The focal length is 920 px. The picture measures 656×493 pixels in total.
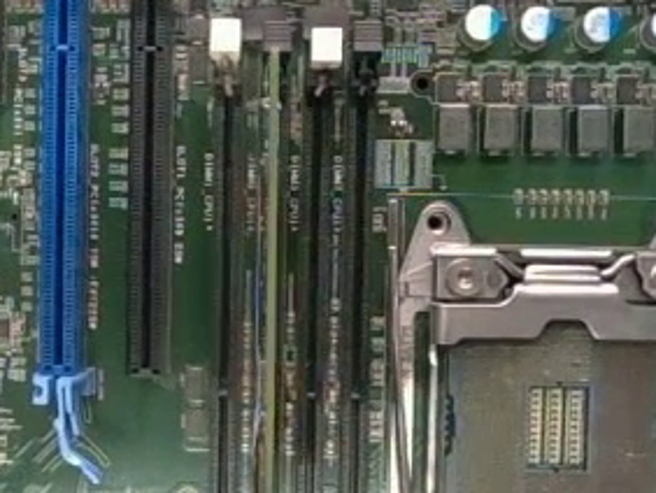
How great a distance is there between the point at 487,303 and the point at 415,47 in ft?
0.203

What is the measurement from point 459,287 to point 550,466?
48 millimetres

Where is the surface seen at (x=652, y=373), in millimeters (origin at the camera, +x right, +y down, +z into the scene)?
(74, 29, 219)

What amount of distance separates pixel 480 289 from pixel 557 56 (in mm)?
57

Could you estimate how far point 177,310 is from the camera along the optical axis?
217mm

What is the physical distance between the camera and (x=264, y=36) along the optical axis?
0.654 feet

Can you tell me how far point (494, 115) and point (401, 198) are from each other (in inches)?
1.11

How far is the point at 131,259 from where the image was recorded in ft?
0.700

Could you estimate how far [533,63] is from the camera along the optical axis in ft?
0.721

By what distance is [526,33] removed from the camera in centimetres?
21.2

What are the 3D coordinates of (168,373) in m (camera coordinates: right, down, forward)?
(-0.038, 0.030, 0.217)

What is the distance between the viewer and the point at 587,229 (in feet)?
0.725

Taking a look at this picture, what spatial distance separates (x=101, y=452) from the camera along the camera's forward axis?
0.711 ft

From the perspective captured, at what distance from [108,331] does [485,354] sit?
0.089m

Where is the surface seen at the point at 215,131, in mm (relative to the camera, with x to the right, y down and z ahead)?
(-27, -27, 216)

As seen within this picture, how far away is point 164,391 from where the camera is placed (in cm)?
21.7

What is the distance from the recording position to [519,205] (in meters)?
0.220

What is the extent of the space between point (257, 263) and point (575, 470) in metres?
0.089
